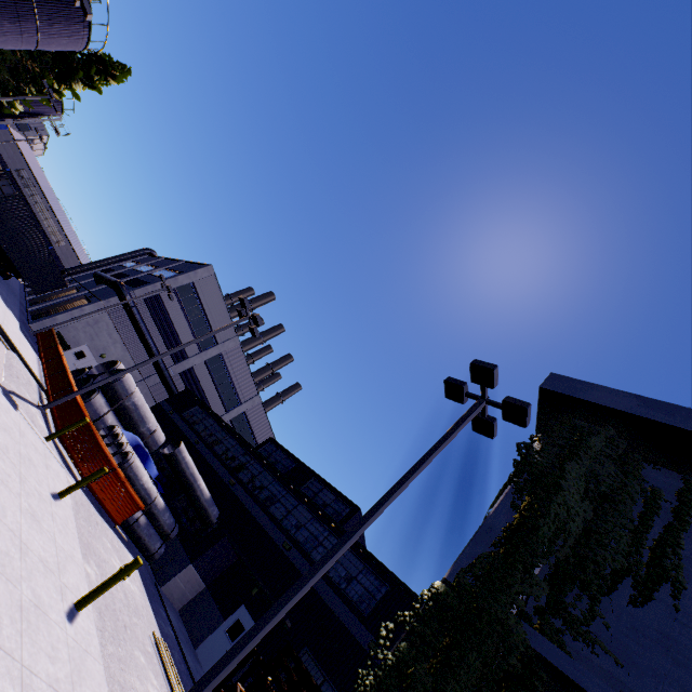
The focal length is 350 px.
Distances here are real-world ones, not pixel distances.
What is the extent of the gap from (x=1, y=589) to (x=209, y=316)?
3308 cm

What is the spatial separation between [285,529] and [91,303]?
25.1 meters

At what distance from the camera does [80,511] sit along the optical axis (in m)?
11.3

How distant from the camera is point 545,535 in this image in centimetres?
583

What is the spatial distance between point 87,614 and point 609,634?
935 centimetres

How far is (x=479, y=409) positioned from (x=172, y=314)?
104 ft

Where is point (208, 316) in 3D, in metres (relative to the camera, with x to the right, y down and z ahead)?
(-14.27, -3.08, 35.81)

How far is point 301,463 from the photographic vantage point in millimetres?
25922

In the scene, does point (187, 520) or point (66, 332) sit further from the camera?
point (66, 332)

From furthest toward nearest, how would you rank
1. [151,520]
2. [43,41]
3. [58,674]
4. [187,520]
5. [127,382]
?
[43,41]
[127,382]
[187,520]
[151,520]
[58,674]

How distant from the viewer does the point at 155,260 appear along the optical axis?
149 ft

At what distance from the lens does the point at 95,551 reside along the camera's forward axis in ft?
34.2

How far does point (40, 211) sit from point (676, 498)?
83565 millimetres

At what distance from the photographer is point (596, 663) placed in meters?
4.86

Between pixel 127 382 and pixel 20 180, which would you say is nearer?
pixel 127 382

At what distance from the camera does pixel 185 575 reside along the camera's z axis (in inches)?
673

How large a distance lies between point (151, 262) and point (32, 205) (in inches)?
1323

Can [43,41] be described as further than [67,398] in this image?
Yes

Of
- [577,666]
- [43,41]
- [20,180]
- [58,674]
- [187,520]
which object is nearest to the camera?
[577,666]

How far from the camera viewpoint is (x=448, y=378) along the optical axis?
10.4 m

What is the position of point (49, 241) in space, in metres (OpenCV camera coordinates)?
(-53.16, -18.69, 61.97)

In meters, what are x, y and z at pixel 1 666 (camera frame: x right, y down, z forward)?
(-4.00, 3.72, 4.02)

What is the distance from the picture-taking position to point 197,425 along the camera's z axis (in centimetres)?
2772
